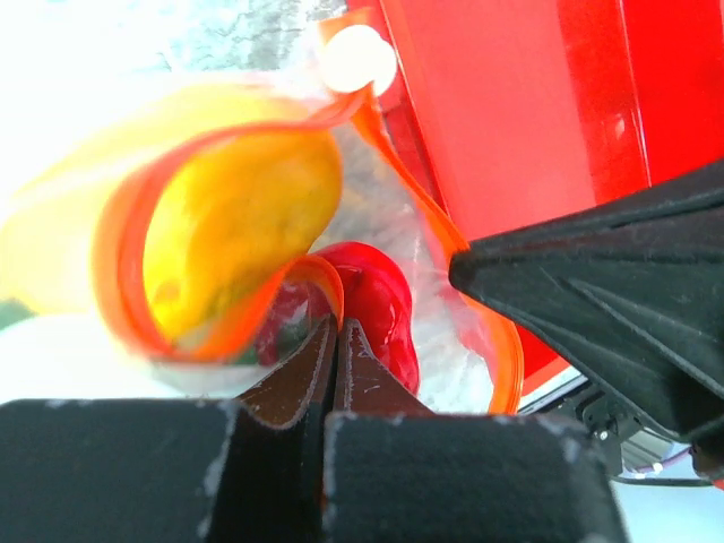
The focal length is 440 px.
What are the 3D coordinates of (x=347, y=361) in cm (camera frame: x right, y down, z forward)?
(-0.3, 2.0, 10.2)

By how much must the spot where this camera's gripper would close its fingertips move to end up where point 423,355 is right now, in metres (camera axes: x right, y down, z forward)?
(0.059, 0.051, 0.226)

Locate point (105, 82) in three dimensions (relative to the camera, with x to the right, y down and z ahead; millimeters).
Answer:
(-151, -114, 259)

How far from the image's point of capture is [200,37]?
27.5cm

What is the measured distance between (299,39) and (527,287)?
0.824 feet

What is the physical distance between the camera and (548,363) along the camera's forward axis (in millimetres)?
325

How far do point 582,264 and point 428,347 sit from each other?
269 millimetres

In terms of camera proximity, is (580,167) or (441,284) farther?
(580,167)

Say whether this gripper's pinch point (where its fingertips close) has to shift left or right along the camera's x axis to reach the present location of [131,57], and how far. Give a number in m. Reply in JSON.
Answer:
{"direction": "left", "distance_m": 0.131}

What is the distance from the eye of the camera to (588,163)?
0.409 metres

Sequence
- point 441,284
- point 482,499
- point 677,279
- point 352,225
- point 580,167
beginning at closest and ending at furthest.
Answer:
point 482,499, point 677,279, point 352,225, point 441,284, point 580,167

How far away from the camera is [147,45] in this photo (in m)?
0.265

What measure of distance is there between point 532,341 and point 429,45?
0.239 metres

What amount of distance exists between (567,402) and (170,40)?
18.16 inches

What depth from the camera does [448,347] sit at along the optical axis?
15.10 inches

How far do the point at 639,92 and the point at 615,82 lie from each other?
0.087ft

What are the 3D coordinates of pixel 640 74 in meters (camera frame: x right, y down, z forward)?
(0.257, -0.184, 0.401)

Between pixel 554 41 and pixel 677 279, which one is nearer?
pixel 677 279

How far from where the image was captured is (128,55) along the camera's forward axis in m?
0.262

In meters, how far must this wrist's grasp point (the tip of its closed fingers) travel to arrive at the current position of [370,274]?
0.020

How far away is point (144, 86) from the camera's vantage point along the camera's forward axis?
0.877ft

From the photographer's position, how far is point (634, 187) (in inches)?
17.07

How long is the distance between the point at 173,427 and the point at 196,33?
303 mm

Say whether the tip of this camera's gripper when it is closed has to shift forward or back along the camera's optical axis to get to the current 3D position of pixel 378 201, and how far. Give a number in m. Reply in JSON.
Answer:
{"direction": "forward", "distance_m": 0.188}

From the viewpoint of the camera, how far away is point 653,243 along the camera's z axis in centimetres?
10.1

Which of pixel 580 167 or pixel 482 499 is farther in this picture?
pixel 580 167

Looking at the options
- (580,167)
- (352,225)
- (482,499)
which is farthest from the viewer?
(580,167)
